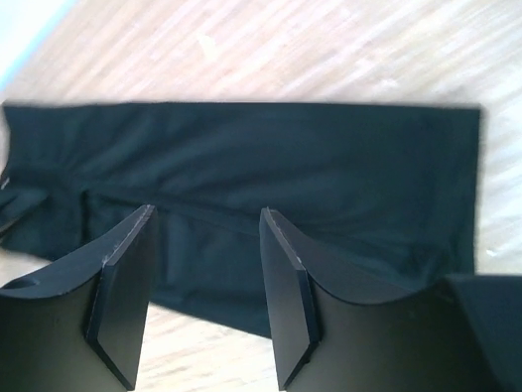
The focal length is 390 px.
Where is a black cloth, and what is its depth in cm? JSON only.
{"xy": [376, 181], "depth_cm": 29.7}
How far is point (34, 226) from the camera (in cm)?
52.1
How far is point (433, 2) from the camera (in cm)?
27.9
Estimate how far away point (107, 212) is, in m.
0.455
